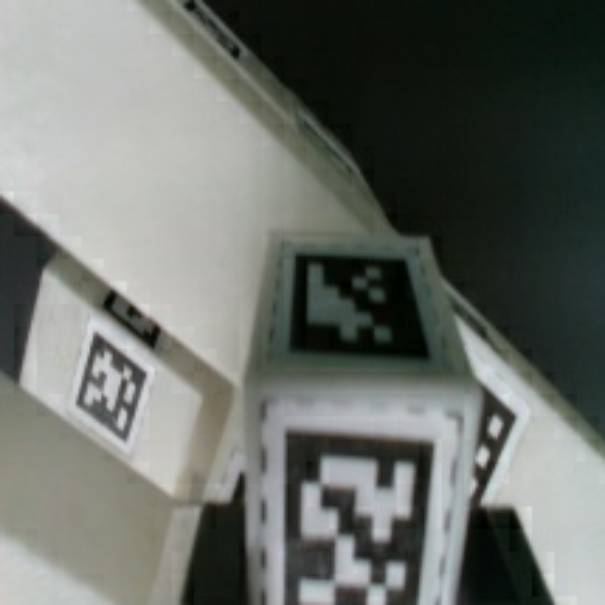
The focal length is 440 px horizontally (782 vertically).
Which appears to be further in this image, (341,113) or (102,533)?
(341,113)

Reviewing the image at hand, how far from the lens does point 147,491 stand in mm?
132

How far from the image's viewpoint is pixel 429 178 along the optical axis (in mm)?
192

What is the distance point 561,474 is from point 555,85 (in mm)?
111

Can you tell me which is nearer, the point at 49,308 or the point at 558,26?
the point at 49,308

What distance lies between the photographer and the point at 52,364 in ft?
0.538

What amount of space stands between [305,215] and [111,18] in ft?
0.147

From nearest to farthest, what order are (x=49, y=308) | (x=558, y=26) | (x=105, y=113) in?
(x=105, y=113), (x=49, y=308), (x=558, y=26)

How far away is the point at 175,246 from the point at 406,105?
0.392ft

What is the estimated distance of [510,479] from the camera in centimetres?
11.7

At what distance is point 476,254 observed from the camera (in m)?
0.199

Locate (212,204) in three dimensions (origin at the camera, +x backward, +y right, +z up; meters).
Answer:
(-0.097, -0.020, 0.012)

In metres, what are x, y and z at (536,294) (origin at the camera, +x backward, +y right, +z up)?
(-0.204, 0.108, 0.002)

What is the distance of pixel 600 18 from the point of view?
183 mm

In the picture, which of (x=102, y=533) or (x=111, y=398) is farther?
(x=111, y=398)

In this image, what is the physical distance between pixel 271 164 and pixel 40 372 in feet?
0.382

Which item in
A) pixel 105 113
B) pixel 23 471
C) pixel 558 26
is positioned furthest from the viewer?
pixel 558 26

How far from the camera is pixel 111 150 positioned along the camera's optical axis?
0.094 meters

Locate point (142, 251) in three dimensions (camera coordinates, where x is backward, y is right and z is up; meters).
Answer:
(-0.098, -0.035, 0.006)

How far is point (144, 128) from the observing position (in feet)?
0.307

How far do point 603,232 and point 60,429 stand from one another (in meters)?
0.222

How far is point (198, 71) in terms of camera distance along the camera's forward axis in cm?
9.2
